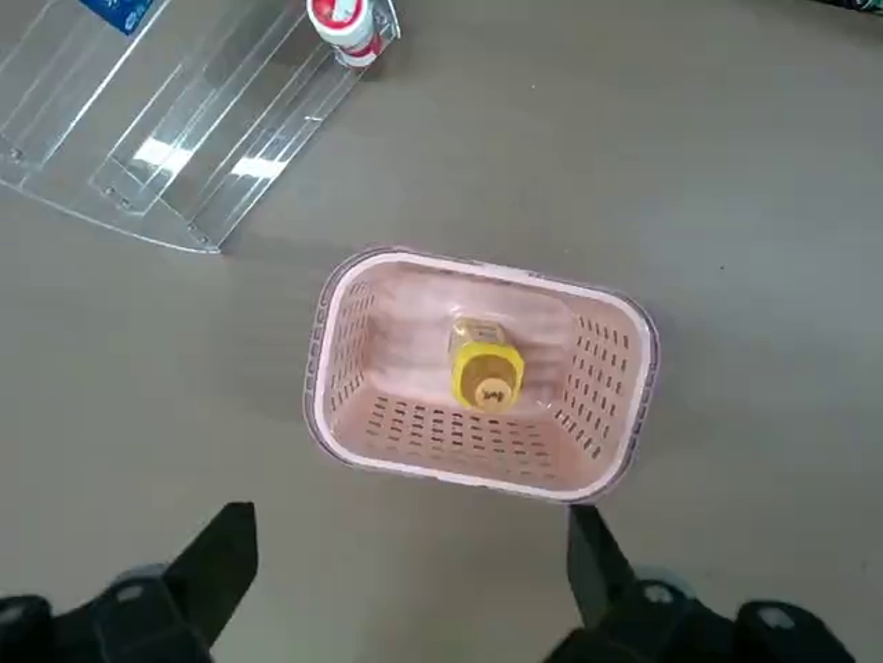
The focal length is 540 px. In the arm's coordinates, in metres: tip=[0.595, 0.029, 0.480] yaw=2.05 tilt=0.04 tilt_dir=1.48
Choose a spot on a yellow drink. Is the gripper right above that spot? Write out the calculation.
Yellow drink: pixel (483, 366)
Where the gripper would land: (428, 321)
Error right in the image ≈ 0.047 m
Error up in the image ≈ -0.016 m
Image right, in the arm's axes = (cos(yaw), sin(yaw)) = (cos(2.05), sin(2.05)) = (-0.461, 0.887)
Image up, in the arm's axes = (-sin(yaw), cos(yaw)) = (-0.887, -0.461)
Move = error right × image right + error up × image up = 0.047 × (-0.461, 0.887) + (-0.016) × (-0.887, -0.461) = (-0.007, 0.049) m
Target = tip + move = (0.595, 0.029) + (-0.007, 0.049) = (0.588, 0.078) m
Distance to move = √((-0.007)² + 0.049²) = 0.049 m
Lined up (within 0.02 m)? 0.049 ≥ 0.02, so no
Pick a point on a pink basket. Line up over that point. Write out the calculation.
Pink basket: pixel (457, 437)
Where the gripper would land: (428, 321)
Error right in the image ≈ 0.027 m
Error up in the image ≈ -0.103 m
Image right, in the arm's axes = (cos(yaw), sin(yaw)) = (cos(2.05), sin(2.05)) = (-0.461, 0.887)
Image up, in the arm's axes = (-sin(yaw), cos(yaw)) = (-0.887, -0.461)
Move = error right × image right + error up × image up = 0.027 × (-0.461, 0.887) + (-0.103) × (-0.887, -0.461) = (0.079, 0.071) m
Target = tip + move = (0.595, 0.029) + (0.079, 0.071) = (0.674, 0.100) m
Distance to move = √(0.079² + 0.071²) = 0.106 m
Lined up before moving (within 0.02 m)? 0.106 ≥ 0.02, so no
